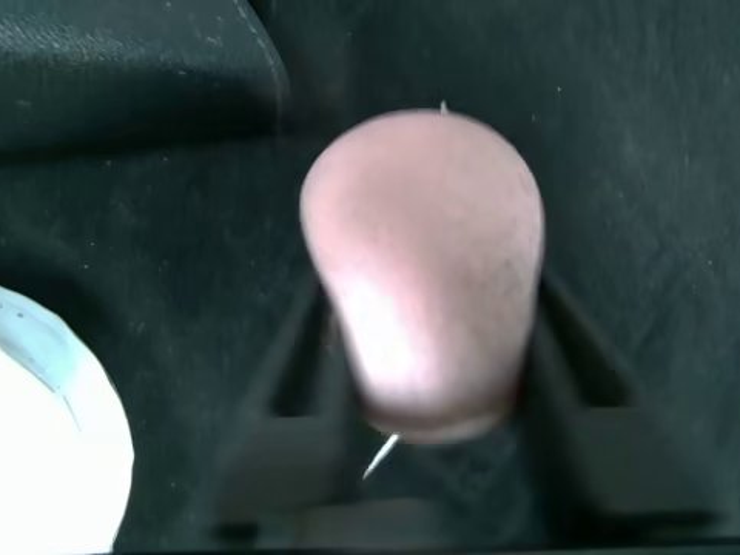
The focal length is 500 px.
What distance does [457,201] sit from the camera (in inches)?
3.49

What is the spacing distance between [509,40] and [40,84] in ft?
0.446

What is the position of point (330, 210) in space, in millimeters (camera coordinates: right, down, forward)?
(-7, -12, 91)

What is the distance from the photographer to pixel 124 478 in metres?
0.130

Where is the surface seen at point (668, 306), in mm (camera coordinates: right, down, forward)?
(125, 12, 203)

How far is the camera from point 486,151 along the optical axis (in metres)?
0.098

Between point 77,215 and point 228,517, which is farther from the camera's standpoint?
point 77,215

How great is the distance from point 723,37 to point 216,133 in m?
0.209

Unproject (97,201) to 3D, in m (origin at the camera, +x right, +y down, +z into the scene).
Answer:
(-0.068, -0.019, 0.126)

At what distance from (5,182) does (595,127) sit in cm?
18.3

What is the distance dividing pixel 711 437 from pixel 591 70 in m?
0.173

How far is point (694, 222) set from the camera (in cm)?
20.4

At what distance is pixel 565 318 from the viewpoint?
92 millimetres

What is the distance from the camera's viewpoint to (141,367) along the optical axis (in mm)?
133

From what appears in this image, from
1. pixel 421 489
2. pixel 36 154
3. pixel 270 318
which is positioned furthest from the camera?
pixel 421 489

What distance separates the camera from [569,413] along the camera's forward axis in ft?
0.247

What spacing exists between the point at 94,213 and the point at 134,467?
6.8 centimetres

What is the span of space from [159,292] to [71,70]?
5.8 cm

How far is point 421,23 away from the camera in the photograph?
15.2cm

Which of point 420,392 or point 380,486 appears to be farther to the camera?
point 380,486

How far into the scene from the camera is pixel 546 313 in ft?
0.311

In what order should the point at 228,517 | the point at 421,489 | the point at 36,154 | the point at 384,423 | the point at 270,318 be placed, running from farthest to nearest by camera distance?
1. the point at 421,489
2. the point at 270,318
3. the point at 36,154
4. the point at 384,423
5. the point at 228,517

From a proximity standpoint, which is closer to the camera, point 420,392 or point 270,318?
point 420,392
